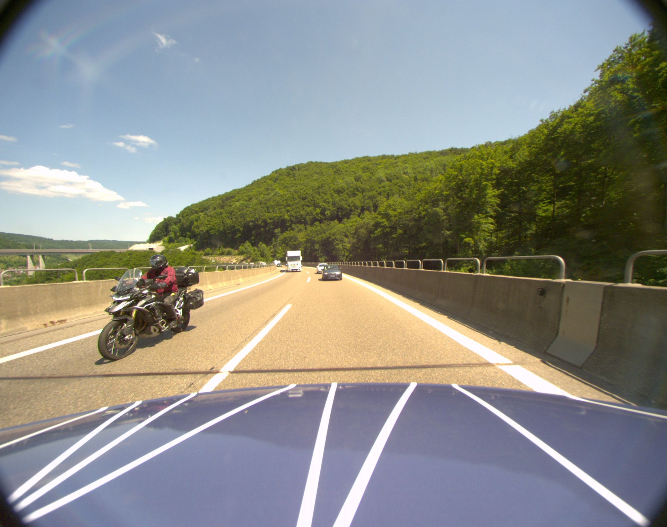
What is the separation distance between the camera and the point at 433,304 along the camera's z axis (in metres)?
7.52

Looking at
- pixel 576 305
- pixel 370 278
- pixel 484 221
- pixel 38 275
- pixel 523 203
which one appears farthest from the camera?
pixel 523 203

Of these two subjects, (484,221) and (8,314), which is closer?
(8,314)

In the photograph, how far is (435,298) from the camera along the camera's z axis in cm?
769

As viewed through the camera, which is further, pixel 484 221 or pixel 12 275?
pixel 484 221

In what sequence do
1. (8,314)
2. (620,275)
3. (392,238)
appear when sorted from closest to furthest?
(8,314) → (620,275) → (392,238)

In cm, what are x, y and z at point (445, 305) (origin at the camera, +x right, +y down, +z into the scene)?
(327, 114, 690)

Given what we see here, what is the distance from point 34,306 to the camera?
6.10 meters

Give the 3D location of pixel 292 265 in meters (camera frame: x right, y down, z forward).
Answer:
(-7.92, -0.14, 43.56)

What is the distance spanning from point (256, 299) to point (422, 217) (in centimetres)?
7017

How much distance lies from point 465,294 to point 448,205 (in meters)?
74.2

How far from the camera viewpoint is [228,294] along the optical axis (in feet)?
44.7

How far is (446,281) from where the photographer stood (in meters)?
7.10

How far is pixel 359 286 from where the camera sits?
46.9 ft

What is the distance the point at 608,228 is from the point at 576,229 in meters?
9.73

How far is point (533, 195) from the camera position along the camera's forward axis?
48866mm

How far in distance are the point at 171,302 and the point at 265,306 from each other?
14.8 feet

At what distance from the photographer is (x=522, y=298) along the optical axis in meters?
4.25

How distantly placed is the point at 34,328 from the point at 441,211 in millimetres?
69601

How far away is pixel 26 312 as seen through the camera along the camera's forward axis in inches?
234

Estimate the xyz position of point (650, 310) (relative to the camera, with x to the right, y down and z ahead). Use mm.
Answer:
(3416, 475, 2533)

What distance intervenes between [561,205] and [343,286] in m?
60.0

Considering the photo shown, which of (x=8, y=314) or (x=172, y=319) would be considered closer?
(x=172, y=319)
